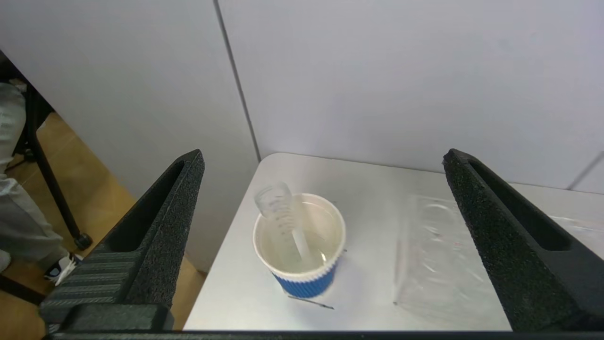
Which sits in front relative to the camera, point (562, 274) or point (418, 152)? point (562, 274)
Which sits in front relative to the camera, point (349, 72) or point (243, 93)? point (349, 72)
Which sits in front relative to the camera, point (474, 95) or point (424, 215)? point (474, 95)
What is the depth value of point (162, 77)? 42.1 cm
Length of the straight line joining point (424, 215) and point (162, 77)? 39.0 cm
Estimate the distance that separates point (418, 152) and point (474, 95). 9.9 cm
